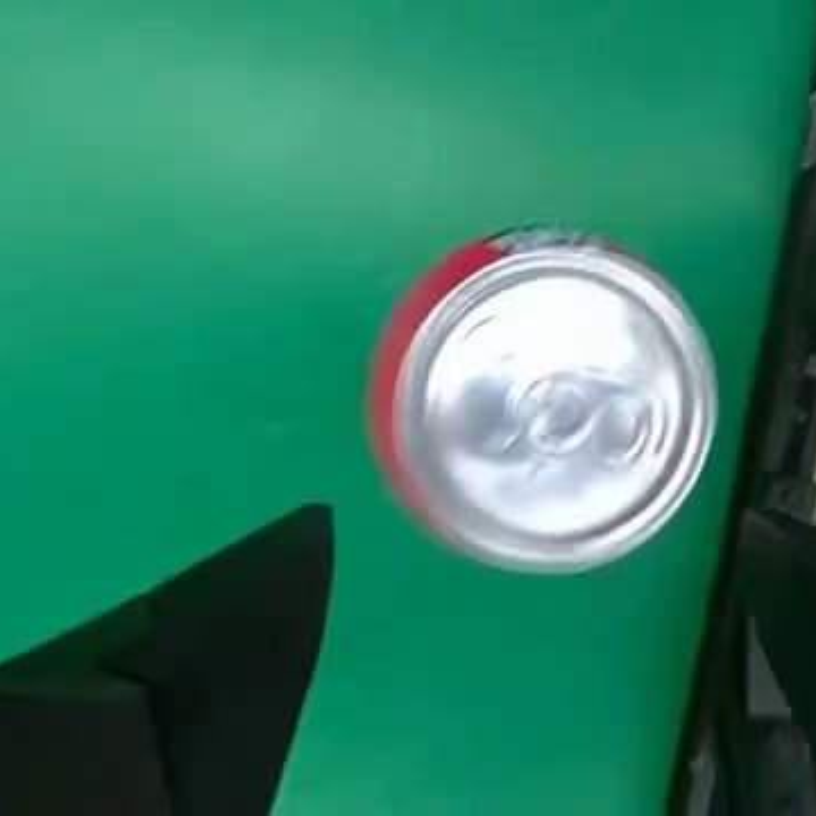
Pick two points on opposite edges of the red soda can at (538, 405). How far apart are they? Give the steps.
Physical size ~ 5.8 cm
Edge pixels: (421, 523), (664, 279)
Apparent size = sqrt((664 - 421)**2 + (523 - 279)**2) = 344 px
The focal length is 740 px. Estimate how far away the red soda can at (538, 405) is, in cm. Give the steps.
Depth = focal length * physical size / apparent size = 740 * 5.8 / 344 = 12.5 cm
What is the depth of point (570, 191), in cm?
23.1
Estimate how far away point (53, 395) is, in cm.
22.8
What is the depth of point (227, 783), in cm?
7.2
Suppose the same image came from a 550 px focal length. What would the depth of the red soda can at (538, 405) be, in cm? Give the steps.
Depth = focal length * physical size / apparent size = 550 * 5.8 / 344 = 9.3 cm
